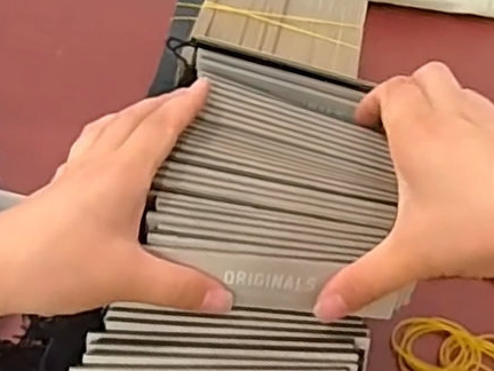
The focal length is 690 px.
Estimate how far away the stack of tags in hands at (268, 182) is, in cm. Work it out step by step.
Endpoints: (304, 73), (236, 306)
Real span ≈ 12.9 cm
Span in the image = √((304 - 236)² + (306 - 73)²) = 243 px
Depth = focal length · real span / span in the image = 690 · 12.9 / 243 = 36.6 cm
